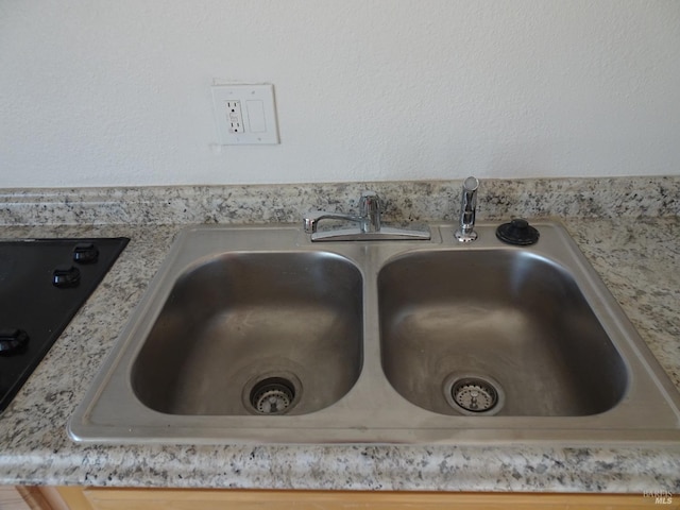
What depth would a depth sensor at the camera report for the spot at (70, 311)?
955 mm
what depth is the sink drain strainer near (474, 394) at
1011 mm
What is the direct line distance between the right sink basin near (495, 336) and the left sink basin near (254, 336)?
439 mm
